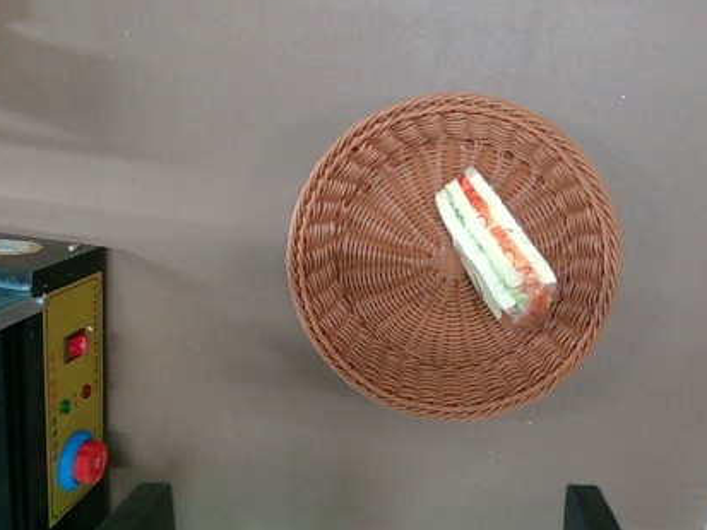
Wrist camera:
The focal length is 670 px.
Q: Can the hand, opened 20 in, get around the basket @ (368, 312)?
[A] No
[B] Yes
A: [B]
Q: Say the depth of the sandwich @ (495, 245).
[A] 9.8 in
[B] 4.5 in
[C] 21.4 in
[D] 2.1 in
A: [C]
